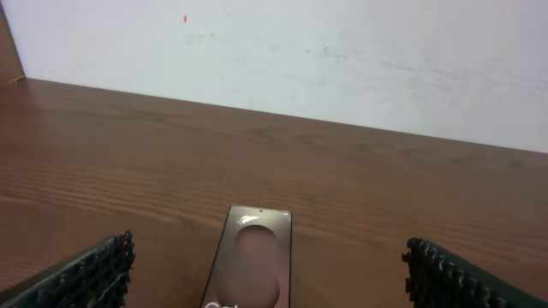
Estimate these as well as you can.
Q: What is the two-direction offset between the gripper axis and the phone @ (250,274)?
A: 0.9 inches to the left, 5.7 inches down
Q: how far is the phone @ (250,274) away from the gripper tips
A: 7.4 inches
